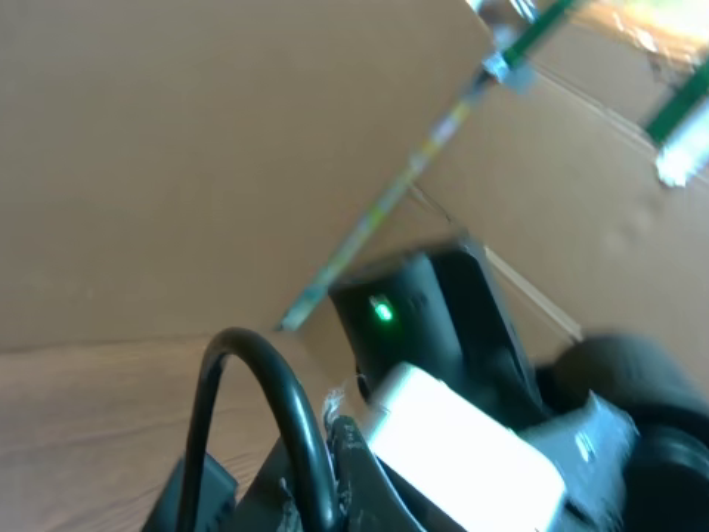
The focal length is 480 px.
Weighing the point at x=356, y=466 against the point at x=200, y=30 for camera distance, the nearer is the point at x=356, y=466.
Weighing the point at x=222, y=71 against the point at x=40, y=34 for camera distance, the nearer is the point at x=40, y=34.
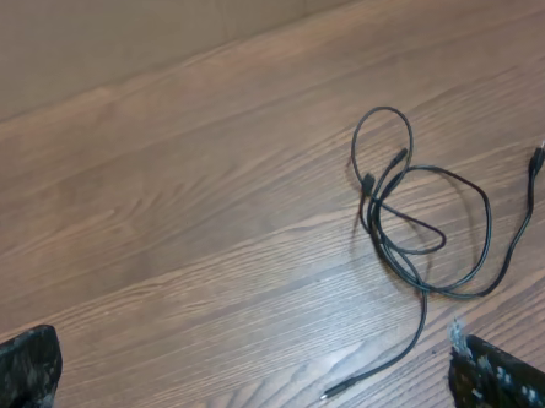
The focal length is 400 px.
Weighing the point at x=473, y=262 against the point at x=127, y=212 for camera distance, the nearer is the point at x=473, y=262.
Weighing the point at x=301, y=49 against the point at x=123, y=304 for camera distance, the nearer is the point at x=123, y=304.
